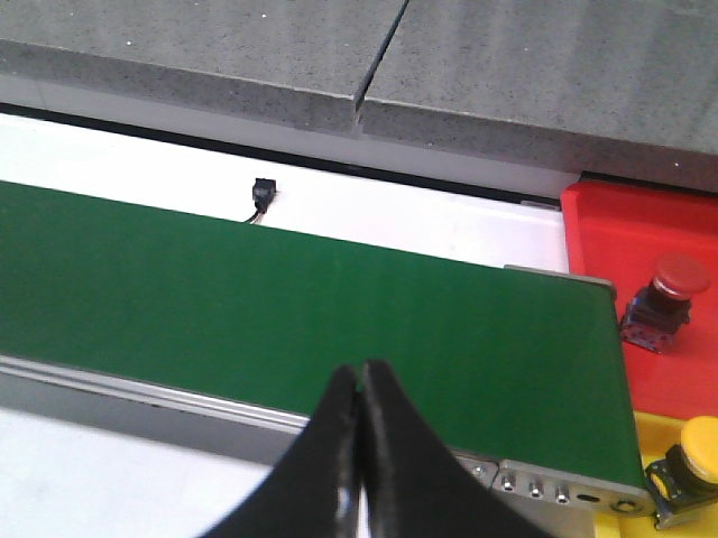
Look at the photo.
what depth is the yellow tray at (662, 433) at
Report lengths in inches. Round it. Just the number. 14
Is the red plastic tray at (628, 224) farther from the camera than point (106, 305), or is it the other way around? red plastic tray at (628, 224)
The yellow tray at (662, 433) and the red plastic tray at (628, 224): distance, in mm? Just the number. 229
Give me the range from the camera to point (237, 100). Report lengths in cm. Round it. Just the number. 54
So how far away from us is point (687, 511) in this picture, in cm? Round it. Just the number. 32
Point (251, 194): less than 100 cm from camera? Yes.
